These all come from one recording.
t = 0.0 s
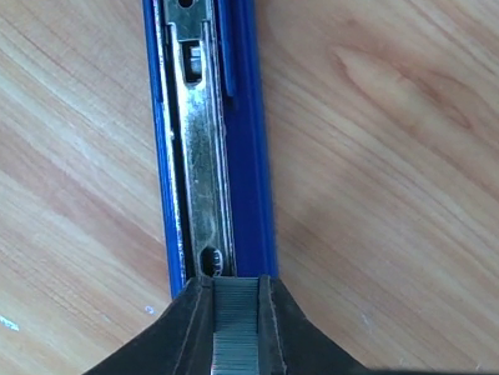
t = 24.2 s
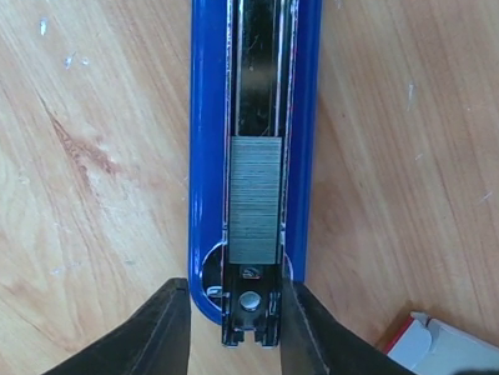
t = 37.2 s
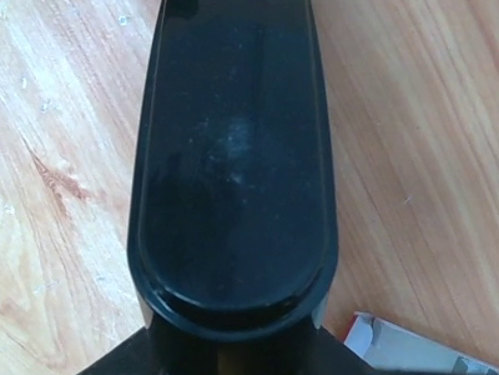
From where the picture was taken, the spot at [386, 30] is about 182 millimetres away.
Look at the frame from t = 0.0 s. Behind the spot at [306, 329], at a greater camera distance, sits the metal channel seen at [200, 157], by 46 millimetres.
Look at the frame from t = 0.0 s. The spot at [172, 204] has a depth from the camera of 152 millimetres.
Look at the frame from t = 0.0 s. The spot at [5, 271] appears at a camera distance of 187 millimetres.
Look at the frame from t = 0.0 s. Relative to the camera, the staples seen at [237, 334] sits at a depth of 139 millimetres.
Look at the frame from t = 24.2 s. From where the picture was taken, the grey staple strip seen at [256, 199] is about 135 millimetres away.
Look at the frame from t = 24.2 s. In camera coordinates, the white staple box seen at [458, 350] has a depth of 178 millimetres.
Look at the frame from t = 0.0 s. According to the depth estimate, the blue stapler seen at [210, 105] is 146 millimetres from the camera.
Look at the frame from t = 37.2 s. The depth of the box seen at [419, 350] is 191 millimetres.
